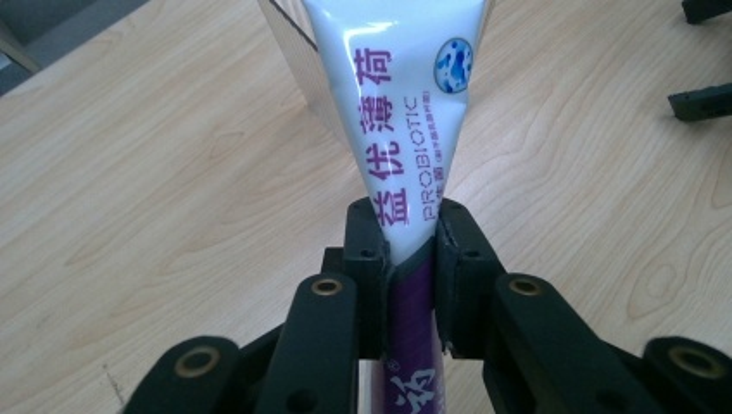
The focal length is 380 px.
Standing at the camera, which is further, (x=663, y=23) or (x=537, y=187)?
(x=663, y=23)

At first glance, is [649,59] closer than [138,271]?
No

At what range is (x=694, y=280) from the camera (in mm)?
229

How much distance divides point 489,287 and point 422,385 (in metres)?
0.03

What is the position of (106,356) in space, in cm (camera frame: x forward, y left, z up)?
(24.0, 16.8, -9.6)

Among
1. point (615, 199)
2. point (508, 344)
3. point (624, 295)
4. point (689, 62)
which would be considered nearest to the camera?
point (508, 344)

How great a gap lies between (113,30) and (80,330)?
10.58 inches

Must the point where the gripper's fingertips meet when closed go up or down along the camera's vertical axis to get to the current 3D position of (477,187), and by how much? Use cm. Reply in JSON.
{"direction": "up", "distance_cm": 2.1}

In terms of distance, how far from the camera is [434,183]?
8.5 centimetres

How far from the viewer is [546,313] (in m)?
0.07

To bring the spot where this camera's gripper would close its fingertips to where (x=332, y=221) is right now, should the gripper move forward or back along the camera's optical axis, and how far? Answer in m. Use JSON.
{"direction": "forward", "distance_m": 0.148}

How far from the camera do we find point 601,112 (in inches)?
10.82

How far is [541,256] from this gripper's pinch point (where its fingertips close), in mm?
166

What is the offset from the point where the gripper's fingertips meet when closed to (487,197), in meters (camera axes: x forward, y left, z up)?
(0.144, -0.074, 0.014)

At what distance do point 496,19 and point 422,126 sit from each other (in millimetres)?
289

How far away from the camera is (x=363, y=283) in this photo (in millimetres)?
78

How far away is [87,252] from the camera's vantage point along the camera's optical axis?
0.27 m

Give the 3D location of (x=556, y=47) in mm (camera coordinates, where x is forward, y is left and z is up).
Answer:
(299, -153, 129)

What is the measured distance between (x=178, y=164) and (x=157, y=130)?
0.132ft

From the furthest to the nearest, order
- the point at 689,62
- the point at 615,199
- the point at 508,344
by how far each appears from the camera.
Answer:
1. the point at 689,62
2. the point at 615,199
3. the point at 508,344

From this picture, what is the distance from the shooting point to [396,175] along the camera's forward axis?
0.08m

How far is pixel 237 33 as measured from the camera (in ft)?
1.09

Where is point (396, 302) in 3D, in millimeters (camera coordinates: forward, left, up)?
(91, -7, -23)

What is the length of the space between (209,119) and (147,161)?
0.06 metres

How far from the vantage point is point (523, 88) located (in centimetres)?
28.7

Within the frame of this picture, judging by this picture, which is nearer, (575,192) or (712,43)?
(575,192)

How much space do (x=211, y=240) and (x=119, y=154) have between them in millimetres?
113
